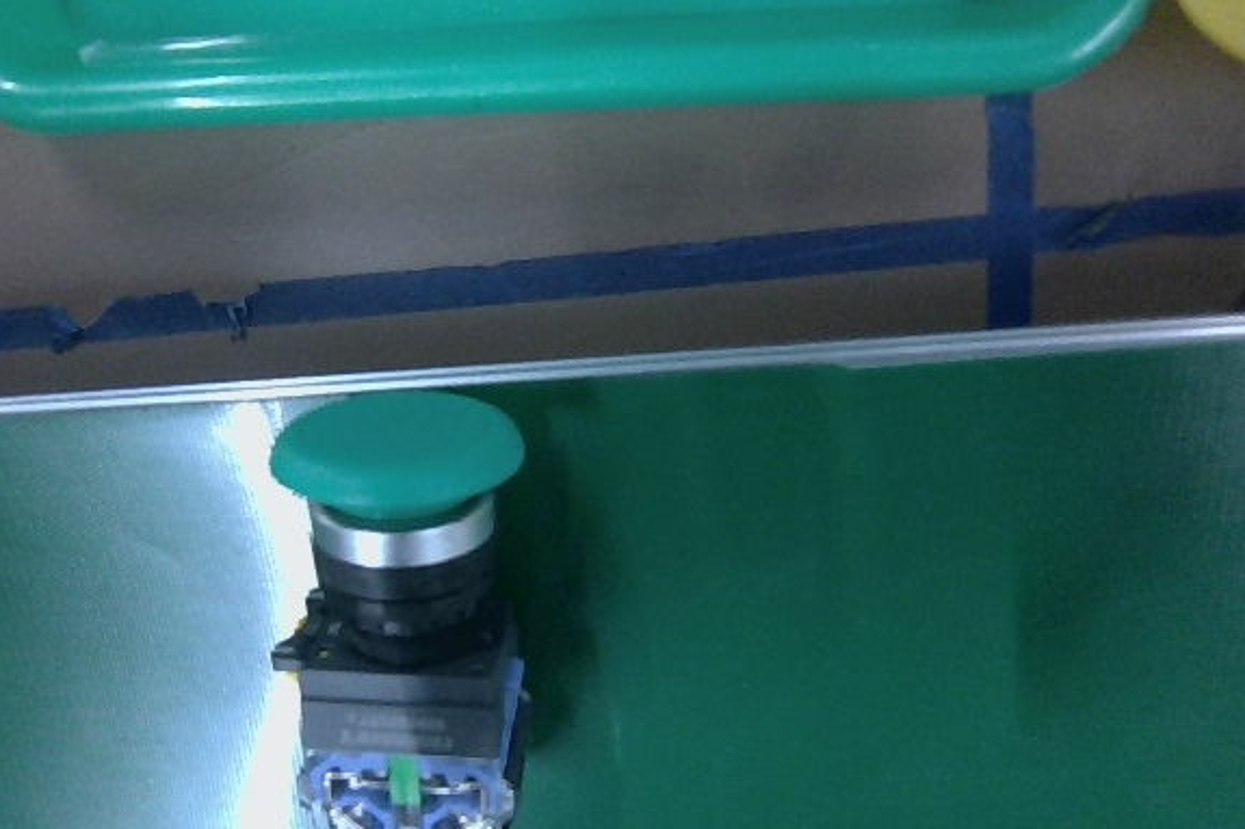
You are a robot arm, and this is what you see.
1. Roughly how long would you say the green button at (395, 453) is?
Approx. 3.9 centimetres
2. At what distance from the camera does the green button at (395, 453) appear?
Approx. 15.6 centimetres
